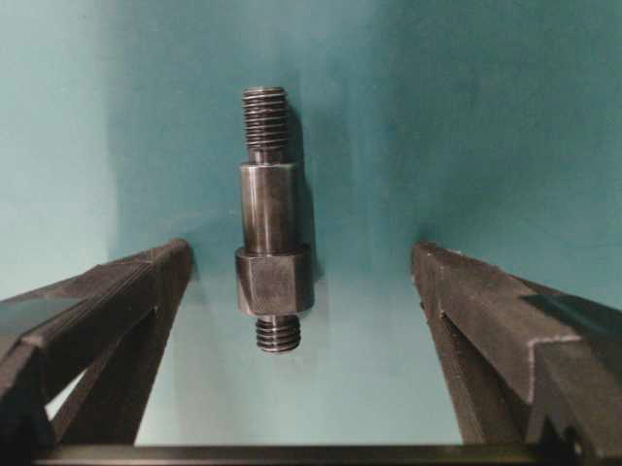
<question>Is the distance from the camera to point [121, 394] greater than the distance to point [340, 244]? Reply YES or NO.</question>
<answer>NO</answer>
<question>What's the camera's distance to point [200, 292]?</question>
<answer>Maybe 16 centimeters.</answer>
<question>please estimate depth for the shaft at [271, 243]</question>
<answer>Close to 15 centimeters.</answer>
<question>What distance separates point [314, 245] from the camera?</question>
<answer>Around 16 centimeters.</answer>
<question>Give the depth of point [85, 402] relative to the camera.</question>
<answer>I'd say 11 centimeters.</answer>
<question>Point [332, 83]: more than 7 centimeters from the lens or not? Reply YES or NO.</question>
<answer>YES</answer>
